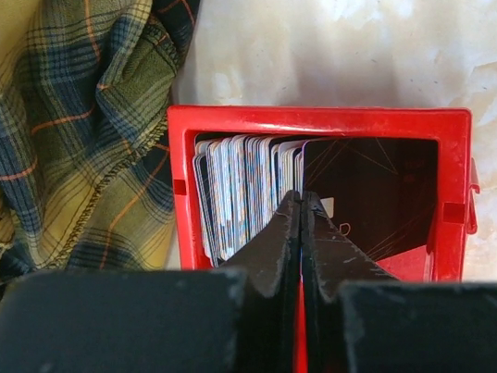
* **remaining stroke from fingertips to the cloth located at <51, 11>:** 89 millimeters
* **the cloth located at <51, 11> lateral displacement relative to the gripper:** left 119 millimeters
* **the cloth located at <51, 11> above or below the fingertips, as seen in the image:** above
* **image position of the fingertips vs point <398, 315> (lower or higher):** higher
